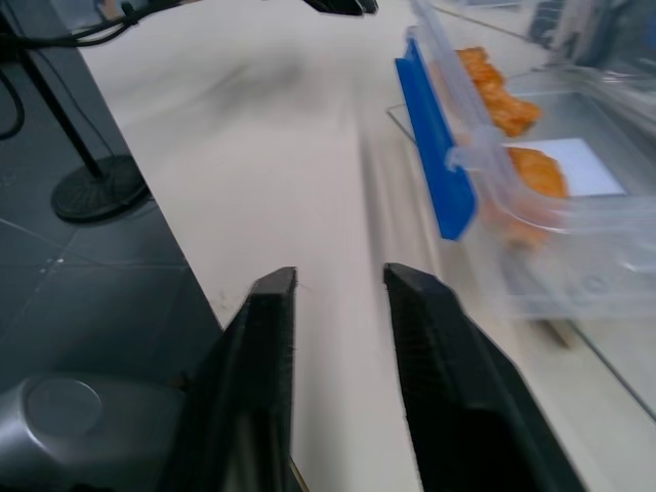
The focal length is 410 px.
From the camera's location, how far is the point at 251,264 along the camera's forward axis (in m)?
0.237

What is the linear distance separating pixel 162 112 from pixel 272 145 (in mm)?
131

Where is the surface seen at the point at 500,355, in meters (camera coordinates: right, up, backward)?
(0.029, -0.018, -0.066)

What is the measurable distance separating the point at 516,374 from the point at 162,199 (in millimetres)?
272

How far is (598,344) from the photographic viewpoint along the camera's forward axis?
174mm

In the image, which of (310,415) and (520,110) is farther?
(520,110)

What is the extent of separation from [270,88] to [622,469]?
364 mm

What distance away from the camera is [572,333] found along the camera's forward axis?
179mm

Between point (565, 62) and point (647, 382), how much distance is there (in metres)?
0.236

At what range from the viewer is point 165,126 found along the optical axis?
356 mm

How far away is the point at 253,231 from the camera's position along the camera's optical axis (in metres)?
0.255

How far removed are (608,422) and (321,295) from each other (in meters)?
0.133

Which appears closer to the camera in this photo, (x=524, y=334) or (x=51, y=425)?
(x=524, y=334)

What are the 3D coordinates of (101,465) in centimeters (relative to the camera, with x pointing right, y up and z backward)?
(-16.6, -16.7, -30.1)

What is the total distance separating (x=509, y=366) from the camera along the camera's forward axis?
2.53 inches

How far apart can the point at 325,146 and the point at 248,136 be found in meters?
0.067

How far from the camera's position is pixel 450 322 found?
0.227 ft

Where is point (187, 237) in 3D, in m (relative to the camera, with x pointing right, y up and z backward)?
(-0.087, 0.005, -0.259)

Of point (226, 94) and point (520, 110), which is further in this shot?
point (226, 94)

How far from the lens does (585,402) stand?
16.0 cm

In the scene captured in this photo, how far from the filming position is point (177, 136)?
13.53 inches

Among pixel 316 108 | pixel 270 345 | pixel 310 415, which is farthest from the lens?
pixel 316 108

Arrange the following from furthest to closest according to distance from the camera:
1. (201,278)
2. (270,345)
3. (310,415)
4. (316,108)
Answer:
(316,108), (201,278), (310,415), (270,345)
